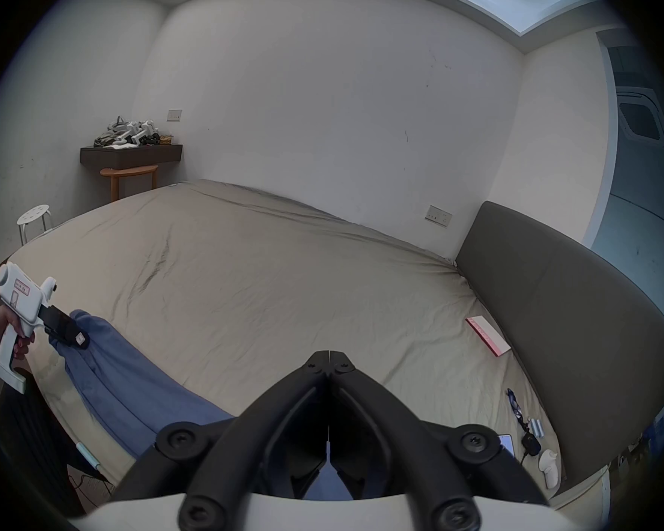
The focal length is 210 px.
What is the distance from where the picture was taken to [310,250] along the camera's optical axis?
851 millimetres

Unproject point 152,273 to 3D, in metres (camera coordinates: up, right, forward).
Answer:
(-0.023, -0.493, 0.452)

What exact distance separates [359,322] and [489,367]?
47.4 centimetres

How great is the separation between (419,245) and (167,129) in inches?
88.22

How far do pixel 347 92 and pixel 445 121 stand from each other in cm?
63.5

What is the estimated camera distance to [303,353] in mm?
428

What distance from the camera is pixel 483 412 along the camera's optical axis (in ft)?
1.196

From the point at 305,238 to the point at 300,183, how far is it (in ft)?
1.878

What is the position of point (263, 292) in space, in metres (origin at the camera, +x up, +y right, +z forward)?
(-0.074, -0.186, 0.556)

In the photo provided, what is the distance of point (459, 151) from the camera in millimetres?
1070

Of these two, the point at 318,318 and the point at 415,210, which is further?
the point at 415,210

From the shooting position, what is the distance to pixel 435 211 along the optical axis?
1.269 m

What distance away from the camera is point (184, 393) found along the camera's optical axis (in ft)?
0.840

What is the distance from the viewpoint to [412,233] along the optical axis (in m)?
1.359

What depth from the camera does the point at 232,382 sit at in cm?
31.6

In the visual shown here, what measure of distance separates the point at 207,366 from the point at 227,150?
146.6cm

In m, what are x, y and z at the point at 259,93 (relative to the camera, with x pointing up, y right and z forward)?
(1.139, -0.483, 1.056)

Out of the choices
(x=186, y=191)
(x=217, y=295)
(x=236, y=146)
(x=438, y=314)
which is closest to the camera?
(x=217, y=295)

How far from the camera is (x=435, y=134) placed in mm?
1053

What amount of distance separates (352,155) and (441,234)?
0.790 meters

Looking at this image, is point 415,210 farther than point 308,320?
Yes

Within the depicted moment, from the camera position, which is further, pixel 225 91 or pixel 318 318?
pixel 225 91

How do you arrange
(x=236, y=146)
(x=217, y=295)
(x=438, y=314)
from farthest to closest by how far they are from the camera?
(x=236, y=146), (x=438, y=314), (x=217, y=295)
